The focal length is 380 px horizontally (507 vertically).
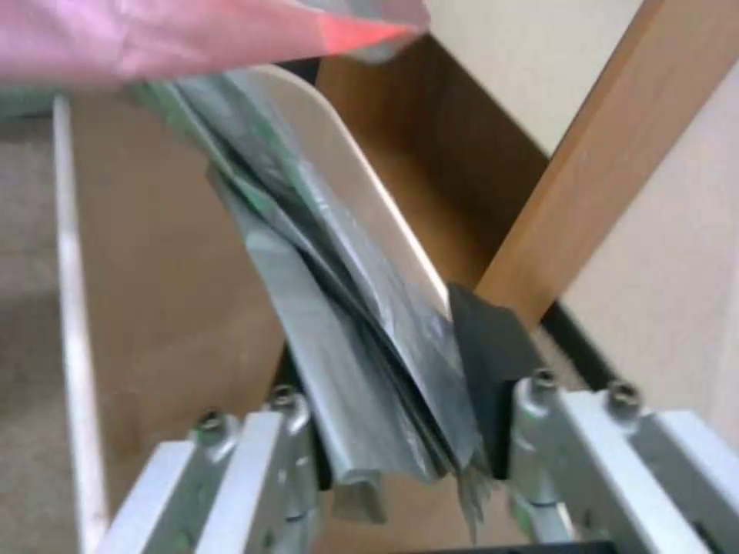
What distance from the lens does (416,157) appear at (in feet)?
2.426

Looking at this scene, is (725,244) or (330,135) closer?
(330,135)

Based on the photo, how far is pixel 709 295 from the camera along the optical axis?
0.521 metres

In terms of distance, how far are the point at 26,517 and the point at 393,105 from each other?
2.197ft

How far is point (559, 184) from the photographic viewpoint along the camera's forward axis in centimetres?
36.0

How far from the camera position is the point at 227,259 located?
0.289m

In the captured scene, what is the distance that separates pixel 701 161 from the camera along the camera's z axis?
51.1cm

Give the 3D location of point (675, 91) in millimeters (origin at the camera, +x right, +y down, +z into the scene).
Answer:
(334, -153, 403)

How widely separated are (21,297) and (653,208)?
0.815m

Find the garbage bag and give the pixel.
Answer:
(369, 308)

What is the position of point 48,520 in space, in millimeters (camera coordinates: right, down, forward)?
(-258, 146, 298)

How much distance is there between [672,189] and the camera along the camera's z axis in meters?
0.539

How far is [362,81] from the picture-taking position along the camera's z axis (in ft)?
2.144

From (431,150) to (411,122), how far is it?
0.061 metres

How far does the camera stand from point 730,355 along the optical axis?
51.2 centimetres

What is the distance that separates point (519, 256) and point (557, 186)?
76mm

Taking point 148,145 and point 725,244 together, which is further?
point 725,244

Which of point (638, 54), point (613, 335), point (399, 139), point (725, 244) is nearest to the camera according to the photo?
point (638, 54)
